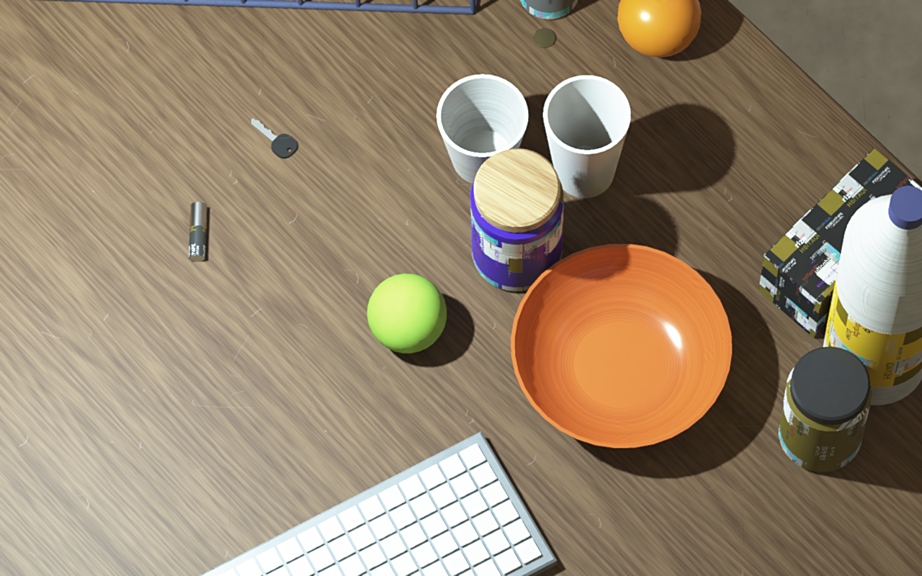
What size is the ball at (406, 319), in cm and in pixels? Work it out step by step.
Real size ≈ 6.6 cm
Edge pixels: (406, 273), (406, 352)
Apparent size = 352 − 273 = 79 px
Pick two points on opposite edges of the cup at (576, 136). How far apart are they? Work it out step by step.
Real size ≈ 6.4 cm
Edge pixels: (547, 136), (624, 136)
Apparent size = 624 − 547 = 77 px
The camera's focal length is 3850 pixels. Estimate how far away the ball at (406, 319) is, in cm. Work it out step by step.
Depth = focal length × real size ÷ apparent size = 3850 × 6.6 ÷ 79 = 321.6 cm
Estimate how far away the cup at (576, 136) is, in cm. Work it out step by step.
Depth = focal length × real size ÷ apparent size = 3850 × 6.4 ÷ 77 = 320.0 cm
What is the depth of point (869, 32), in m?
4.318
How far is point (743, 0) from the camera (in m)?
4.336
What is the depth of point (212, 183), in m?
3.315
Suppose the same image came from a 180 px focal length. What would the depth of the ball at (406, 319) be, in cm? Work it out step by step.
Depth = focal length × real size ÷ apparent size = 180 × 6.6 ÷ 79 = 15.0 cm
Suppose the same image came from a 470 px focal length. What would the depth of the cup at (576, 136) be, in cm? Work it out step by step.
Depth = focal length × real size ÷ apparent size = 470 × 6.4 ÷ 77 = 39.1 cm
